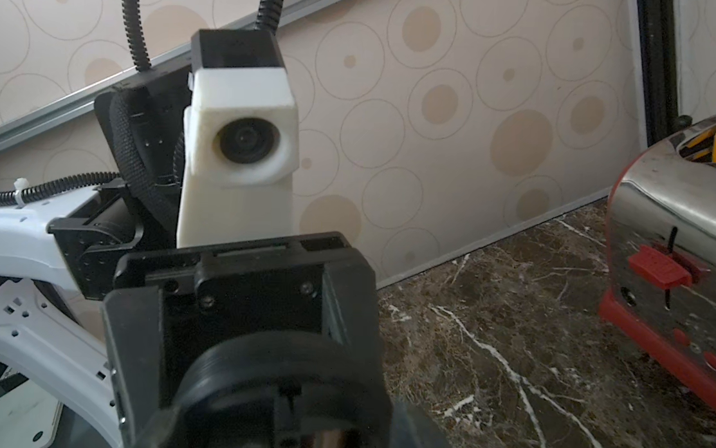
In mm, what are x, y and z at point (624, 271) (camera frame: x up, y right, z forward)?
(-41, 258, 483)

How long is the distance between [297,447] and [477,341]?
50.8cm

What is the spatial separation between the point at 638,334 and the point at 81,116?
0.710m

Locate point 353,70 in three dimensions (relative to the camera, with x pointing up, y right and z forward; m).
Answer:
(0.213, -0.010, 0.630)

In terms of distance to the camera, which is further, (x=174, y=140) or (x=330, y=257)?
(x=174, y=140)

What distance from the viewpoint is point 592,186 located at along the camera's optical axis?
813mm

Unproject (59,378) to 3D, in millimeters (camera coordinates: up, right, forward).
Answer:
(-133, -277, 373)

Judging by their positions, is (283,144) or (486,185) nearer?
(283,144)

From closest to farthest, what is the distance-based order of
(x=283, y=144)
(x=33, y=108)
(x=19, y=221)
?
(x=283, y=144), (x=19, y=221), (x=33, y=108)

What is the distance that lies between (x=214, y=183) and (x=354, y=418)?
0.257ft

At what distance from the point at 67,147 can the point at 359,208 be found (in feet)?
1.504

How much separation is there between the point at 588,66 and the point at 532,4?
5.41 inches

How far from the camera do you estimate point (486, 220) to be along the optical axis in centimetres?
79.1

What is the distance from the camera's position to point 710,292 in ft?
1.295

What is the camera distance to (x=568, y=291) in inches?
23.87

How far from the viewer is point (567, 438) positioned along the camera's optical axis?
1.522 feet

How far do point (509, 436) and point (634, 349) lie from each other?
16.3 cm

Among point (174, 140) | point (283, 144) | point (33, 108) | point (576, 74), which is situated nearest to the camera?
point (283, 144)

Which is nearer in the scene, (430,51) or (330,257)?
(330,257)

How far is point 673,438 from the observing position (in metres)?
0.442

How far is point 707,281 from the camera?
1.292ft

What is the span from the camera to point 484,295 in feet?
2.098

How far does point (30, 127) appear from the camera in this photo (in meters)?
0.527
